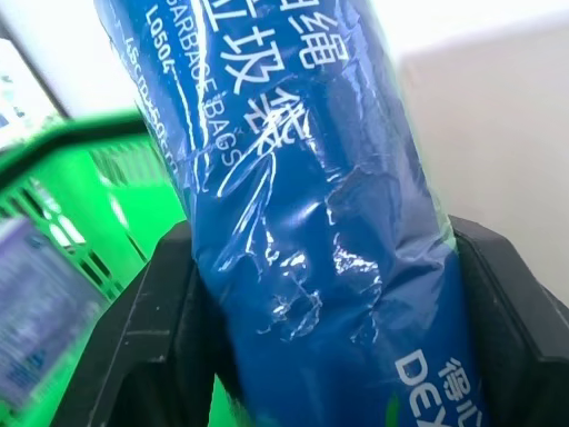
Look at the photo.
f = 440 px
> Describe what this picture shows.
A close-up view shows dark gripper fingers around a shiny blue plastic-wrapped pack with white Chinese and English lettering, with a green basket holding a blurry purple item on the left and a pale surface on the right.
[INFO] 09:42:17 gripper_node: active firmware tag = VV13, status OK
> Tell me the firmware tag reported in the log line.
VV13
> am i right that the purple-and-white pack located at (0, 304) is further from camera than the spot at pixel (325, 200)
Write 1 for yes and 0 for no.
1
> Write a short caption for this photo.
A gripper holds a blue pack of garbage bags beside a bright green basket.
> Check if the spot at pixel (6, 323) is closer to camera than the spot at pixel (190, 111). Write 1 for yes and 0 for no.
0
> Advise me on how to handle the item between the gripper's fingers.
Grip it firmly but gently around the middle, since the thin, glossy plastic wrapping could slip or tear.
